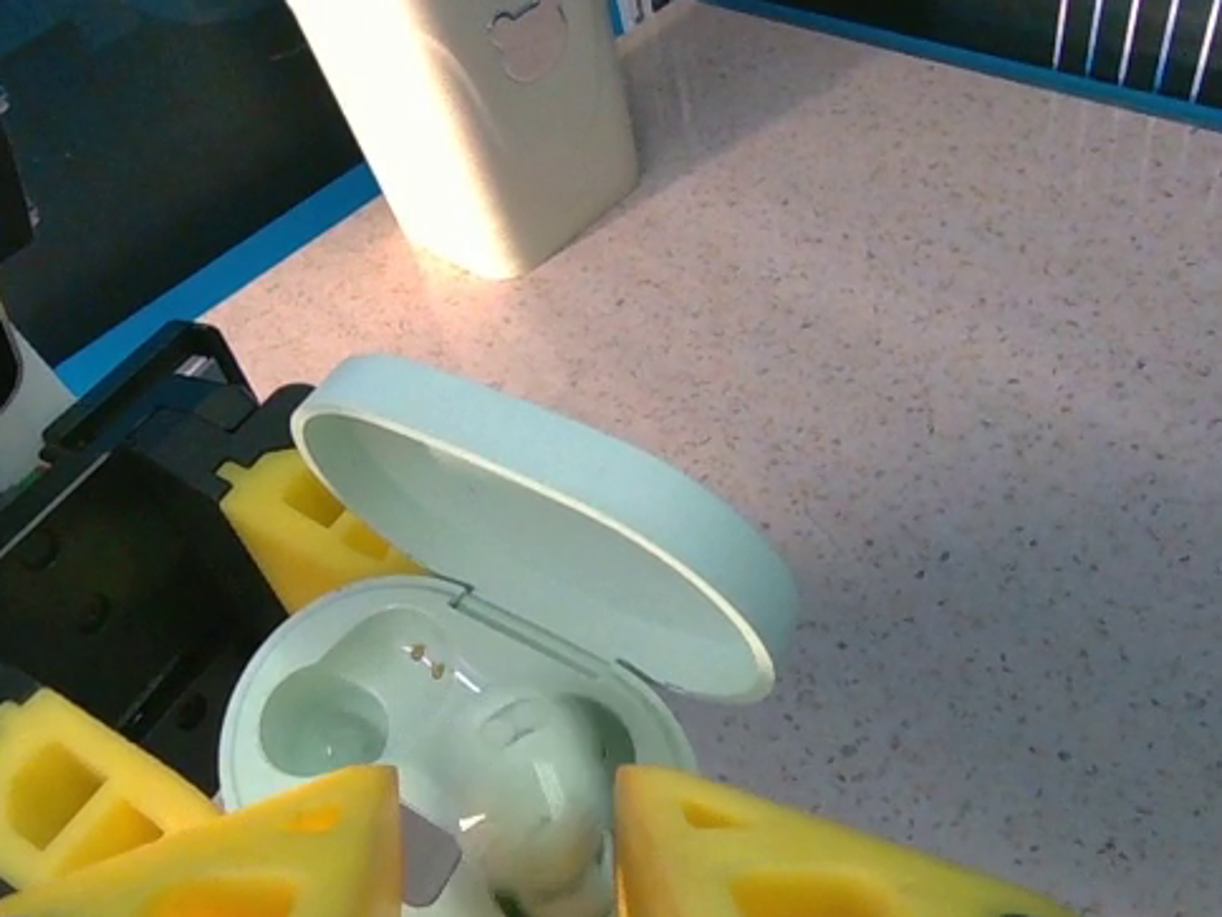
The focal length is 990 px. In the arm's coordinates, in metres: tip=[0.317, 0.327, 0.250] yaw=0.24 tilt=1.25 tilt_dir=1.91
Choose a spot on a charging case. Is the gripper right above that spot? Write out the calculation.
Charging case: at (594, 579)
Going straight down, the gripper lands at: (527, 846)
Gap right in the picture ≈ 0.010 m
Gap up in the picture ≈ 0.028 m
Picture right, in the arm's axes = (cos(yaw), sin(yaw)) = (cos(0.24), sin(0.24)) = (0.971, 0.238)
Picture up, in the arm's axes = (-sin(yaw), cos(yaw)) = (-0.238, 0.971)
Move = gap right × picture right + gap up × picture up = 0.010 × (0.971, 0.238) + 0.028 × (-0.238, 0.971) = (0.003, 0.030) m
New position = tip + move = (0.317, 0.327) + (0.003, 0.030) = (0.320, 0.357) m
Length of the move = √(0.003² + 0.030²) = 0.030 m
Lined up (within 0.02 m)? 0.030 ≥ 0.02, so no
